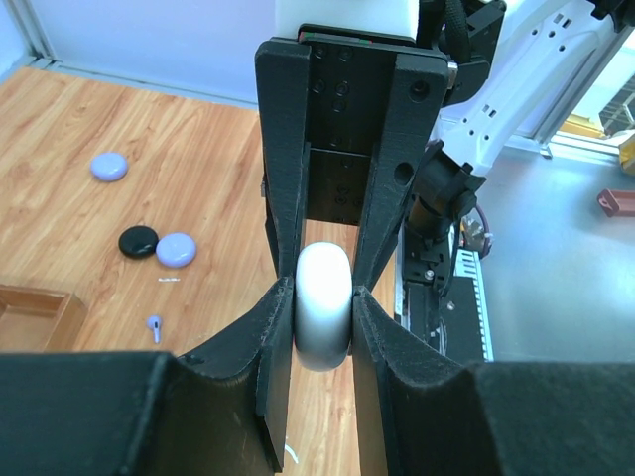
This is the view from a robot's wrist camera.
[request] Does pixel (x=317, y=132) sit beyond the 14 cm mark from the camera?
[reply] Yes
[request] Quick one: pixel (x=199, y=315) or pixel (x=81, y=164), which is farther out from the camera? Reply in plain English.
[reply] Of pixel (x=81, y=164) and pixel (x=199, y=315), the one farther from the camera is pixel (x=81, y=164).
[request] Distance from camera: which is greater, pixel (x=375, y=162) or pixel (x=165, y=128)? Reply in plain English.
[reply] Comparing pixel (x=375, y=162) with pixel (x=165, y=128), the object at greater depth is pixel (x=165, y=128).
[request] Which is the more faraway one, pixel (x=618, y=103) or pixel (x=61, y=348)? Reply in plain English.
[reply] For pixel (x=618, y=103) versus pixel (x=61, y=348), the deeper object is pixel (x=618, y=103).
[request] Distance of pixel (x=375, y=162) relative to pixel (x=81, y=164) in centimetres? Reply in plain English.
[reply] The straight-line distance between pixel (x=81, y=164) and pixel (x=375, y=162) is 58.3 cm.
